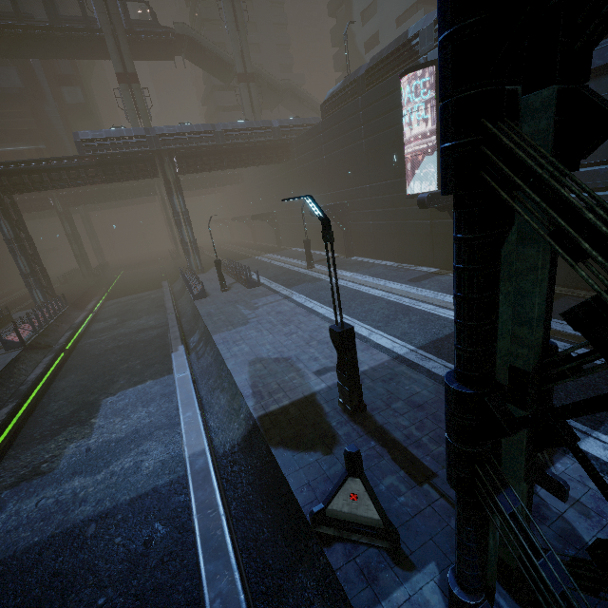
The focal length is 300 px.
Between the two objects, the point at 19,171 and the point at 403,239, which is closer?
the point at 403,239

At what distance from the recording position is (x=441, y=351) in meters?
10.3

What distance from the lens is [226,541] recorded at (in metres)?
5.86

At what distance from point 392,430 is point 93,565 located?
7.23m

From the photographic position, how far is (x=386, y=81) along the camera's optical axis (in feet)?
63.3

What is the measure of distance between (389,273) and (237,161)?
20909mm

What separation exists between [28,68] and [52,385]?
50182 mm

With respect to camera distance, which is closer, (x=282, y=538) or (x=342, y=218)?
(x=282, y=538)

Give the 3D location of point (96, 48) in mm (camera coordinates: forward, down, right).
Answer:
(35688, -29944, -24368)

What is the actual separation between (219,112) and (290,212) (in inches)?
1059

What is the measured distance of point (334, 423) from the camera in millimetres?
7934

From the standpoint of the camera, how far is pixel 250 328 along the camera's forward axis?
15.3 m

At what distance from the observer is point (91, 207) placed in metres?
55.3

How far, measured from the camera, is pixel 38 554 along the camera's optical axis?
23.0 ft

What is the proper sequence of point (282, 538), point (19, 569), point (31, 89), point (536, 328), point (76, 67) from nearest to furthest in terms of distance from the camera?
point (536, 328)
point (282, 538)
point (19, 569)
point (31, 89)
point (76, 67)

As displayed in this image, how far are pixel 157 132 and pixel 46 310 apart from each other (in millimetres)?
17983

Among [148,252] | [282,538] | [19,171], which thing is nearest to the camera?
[282,538]

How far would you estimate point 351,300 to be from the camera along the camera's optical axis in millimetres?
16750

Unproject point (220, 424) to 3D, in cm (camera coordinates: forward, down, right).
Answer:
(1006, 398, -275)

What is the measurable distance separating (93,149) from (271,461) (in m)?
30.2

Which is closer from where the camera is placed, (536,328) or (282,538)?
(536,328)

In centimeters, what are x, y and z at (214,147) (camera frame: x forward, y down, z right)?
(2995, -1540, -885)

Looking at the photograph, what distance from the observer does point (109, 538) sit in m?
7.11
